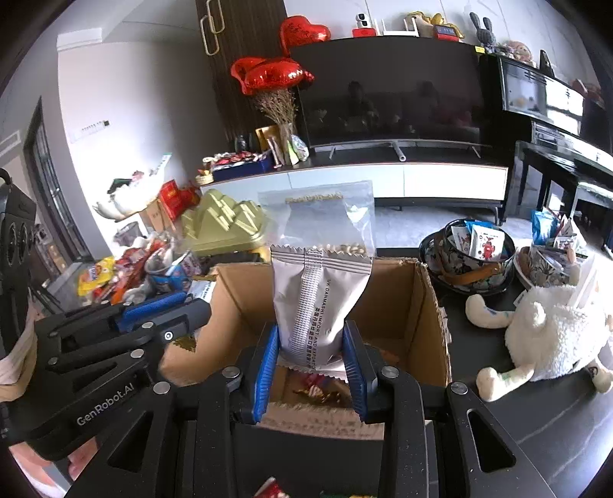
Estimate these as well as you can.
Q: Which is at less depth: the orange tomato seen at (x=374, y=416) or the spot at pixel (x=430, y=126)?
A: orange tomato not visible
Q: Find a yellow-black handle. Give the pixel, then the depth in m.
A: not visible
